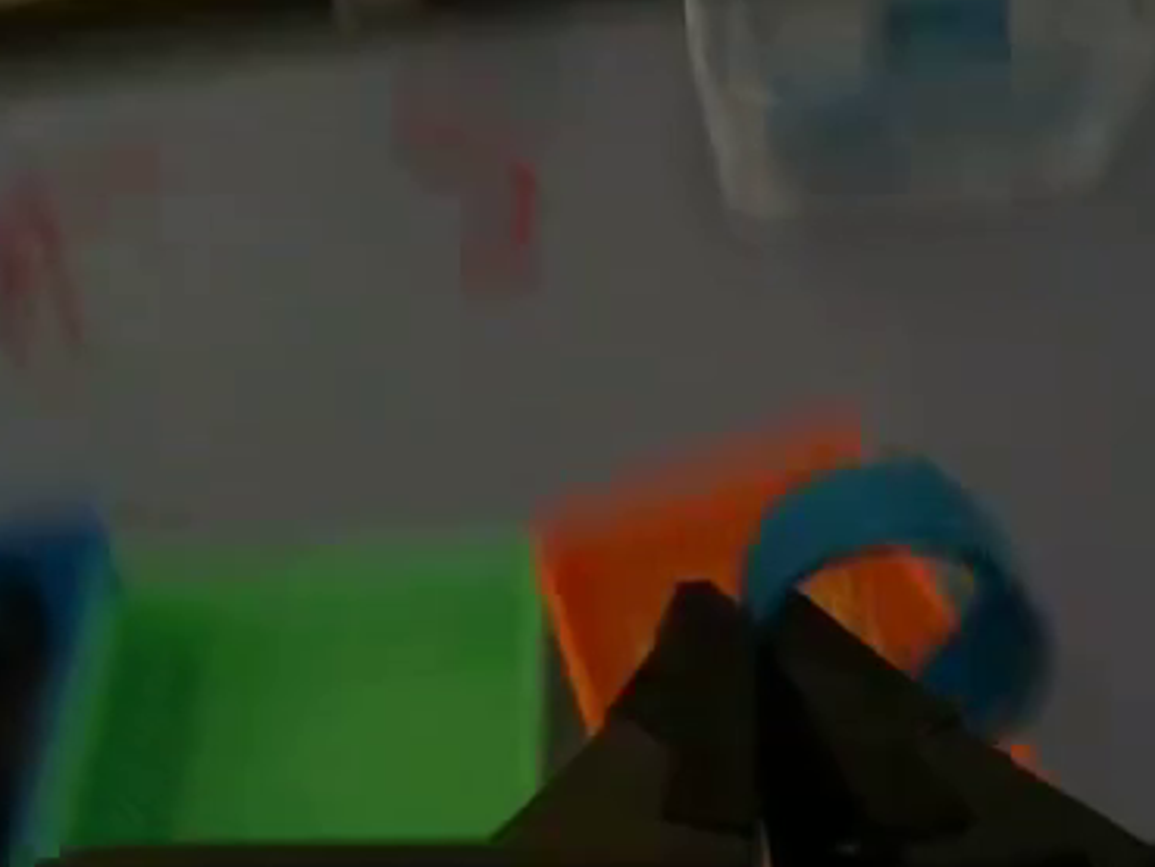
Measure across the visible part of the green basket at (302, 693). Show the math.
Actual size ≈ 15.1 cm
Edge pixels: (58, 712), (539, 684)
Size in pixels = sqrt((539 - 58)^2 + (712 - 684)^2) = 482 px
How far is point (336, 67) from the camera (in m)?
0.538
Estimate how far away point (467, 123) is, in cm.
50.6
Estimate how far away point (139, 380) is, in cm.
45.0
